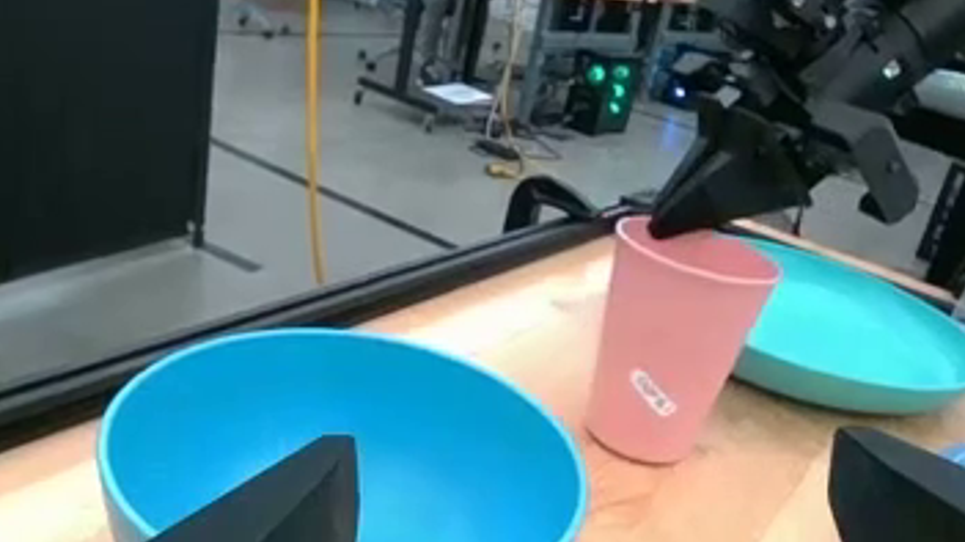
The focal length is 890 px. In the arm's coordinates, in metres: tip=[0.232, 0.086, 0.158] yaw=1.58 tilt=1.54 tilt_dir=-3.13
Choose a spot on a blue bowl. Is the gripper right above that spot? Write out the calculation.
Blue bowl: at (471, 469)
Spot straight below the gripper: below the image
Gap right in the image ~ 0.004 m
Gap up in the image ~ 0.196 m
Image right, in the arm's axes = (cos(yaw), sin(yaw)) = (cos(1.58), sin(1.58)) = (-0.009, 1.000)
Image up, in the arm's axes = (-sin(yaw), cos(yaw)) = (-1.000, -0.009)
Move = gap right * image right + gap up * image up = 0.004 * (-0.009, 1.000) + 0.196 * (-1.000, -0.009) = (-0.196, 0.002) m
Goal = tip + move = (0.232, 0.086) + (-0.196, 0.002) = (0.036, 0.088) m
Distance to move = sqrt((-0.196)**2 + 0.002**2) = 0.196 m
Lined up (within 0.02 m)? 0.196 >= 0.02, so no
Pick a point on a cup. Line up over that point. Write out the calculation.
Cup: at (691, 282)
Spot straight below the gripper: below the image
Gap right in the image ~ 0.087 m
Gap up in the image ~ 0.281 m
Image right, in the arm's axes = (cos(yaw), sin(yaw)) = (cos(1.58), sin(1.58)) = (-0.009, 1.000)
Image up, in the arm's axes = (-sin(yaw), cos(yaw)) = (-1.000, -0.009)
Move = gap right * image right + gap up * image up = 0.087 * (-0.009, 1.000) + 0.281 * (-1.000, -0.009) = (-0.282, 0.084) m
Goal = tip + move = (0.232, 0.086) + (-0.282, 0.084) = (-0.050, 0.170) m
Distance to move = sqrt((-0.282)**2 + 0.084**2) = 0.294 m
Lined up already (within 0.02 m)? 0.294 >= 0.02, so no
